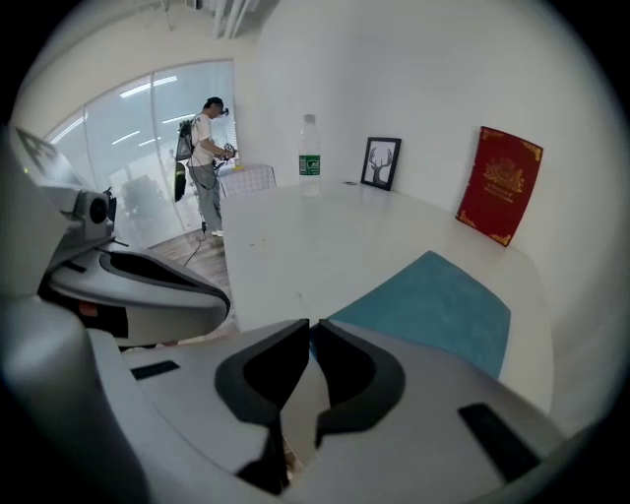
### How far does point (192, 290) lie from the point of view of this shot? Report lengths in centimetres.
Maybe 7.9 cm.

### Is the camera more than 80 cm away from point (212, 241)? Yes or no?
Yes

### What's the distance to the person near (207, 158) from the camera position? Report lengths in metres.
Somewhere near 1.146 m.

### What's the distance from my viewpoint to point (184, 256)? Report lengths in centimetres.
About 145.1 cm.

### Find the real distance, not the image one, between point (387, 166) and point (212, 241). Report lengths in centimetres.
Somewhere around 199.8 cm.

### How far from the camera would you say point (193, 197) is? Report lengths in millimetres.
Its depth is about 1763 mm.

